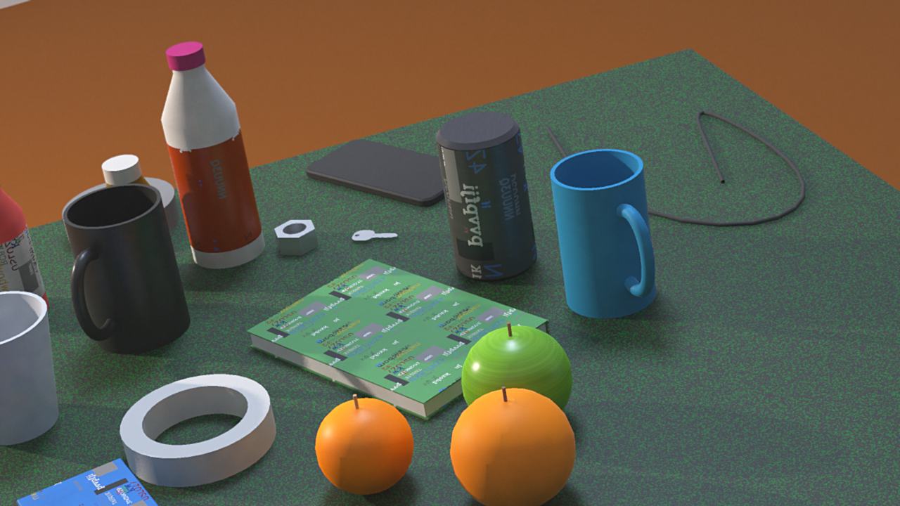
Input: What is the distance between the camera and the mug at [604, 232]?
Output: 4.5 ft
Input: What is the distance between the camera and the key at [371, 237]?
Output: 5.1 ft
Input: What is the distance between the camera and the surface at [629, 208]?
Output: 4.4 ft
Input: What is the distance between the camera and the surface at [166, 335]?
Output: 4.8 ft
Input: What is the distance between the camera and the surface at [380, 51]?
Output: 13.6 ft
